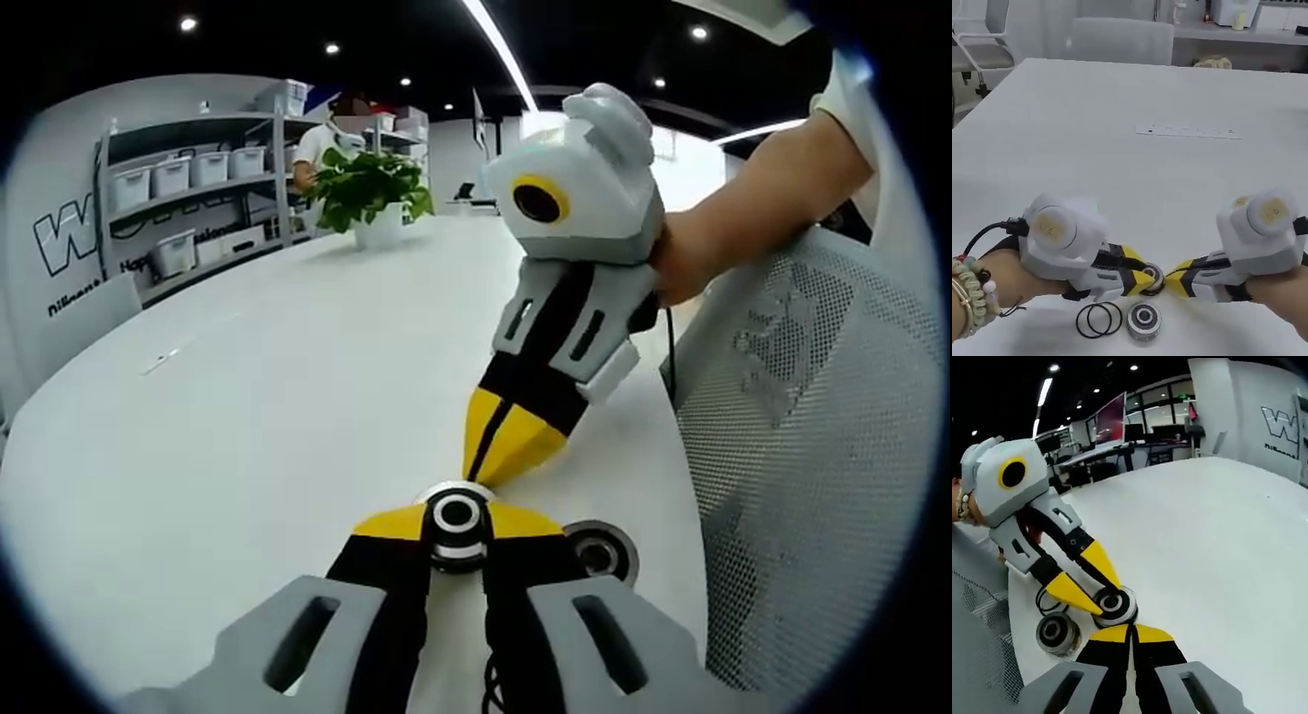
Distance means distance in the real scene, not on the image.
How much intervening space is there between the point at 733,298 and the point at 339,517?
1.076 feet

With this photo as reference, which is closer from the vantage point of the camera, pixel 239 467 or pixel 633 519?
pixel 633 519

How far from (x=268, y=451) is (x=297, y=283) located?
1.597 feet

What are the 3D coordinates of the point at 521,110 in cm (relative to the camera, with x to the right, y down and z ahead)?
(92.8, -454.5, 423.7)

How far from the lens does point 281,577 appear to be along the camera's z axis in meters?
0.102

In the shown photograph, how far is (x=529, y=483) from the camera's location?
159 mm

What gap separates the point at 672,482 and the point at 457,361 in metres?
0.194

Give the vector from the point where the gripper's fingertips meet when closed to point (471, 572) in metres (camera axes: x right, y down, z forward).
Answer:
(-0.003, 0.033, 0.001)

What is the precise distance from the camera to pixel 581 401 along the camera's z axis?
0.134m

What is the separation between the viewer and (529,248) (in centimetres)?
16.7

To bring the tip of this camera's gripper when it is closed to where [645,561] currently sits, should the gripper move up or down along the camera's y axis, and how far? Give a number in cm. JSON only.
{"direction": "down", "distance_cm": 3.5}

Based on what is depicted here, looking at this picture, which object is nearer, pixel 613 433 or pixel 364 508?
pixel 364 508

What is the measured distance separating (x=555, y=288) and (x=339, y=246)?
1009mm

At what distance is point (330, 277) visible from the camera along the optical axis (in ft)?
1.854

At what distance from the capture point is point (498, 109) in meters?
4.263

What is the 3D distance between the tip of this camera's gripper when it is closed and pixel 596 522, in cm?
5.3

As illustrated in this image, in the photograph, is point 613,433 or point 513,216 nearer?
point 513,216

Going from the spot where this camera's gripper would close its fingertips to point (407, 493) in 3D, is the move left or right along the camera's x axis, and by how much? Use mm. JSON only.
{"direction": "left", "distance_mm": 37}

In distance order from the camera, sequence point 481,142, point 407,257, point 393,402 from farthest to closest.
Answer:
point 481,142 > point 407,257 > point 393,402

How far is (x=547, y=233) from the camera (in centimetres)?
14.1

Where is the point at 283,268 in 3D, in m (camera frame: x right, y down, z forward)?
(-0.513, -0.262, 0.723)

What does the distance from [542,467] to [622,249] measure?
12.2cm

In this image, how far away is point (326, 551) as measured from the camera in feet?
0.394

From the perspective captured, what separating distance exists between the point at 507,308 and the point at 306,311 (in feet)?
1.110

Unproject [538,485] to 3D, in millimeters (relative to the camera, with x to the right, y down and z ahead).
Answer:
(37, 66, 159)

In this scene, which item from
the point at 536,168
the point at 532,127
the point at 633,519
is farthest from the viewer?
the point at 532,127

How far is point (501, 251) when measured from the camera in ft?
2.335
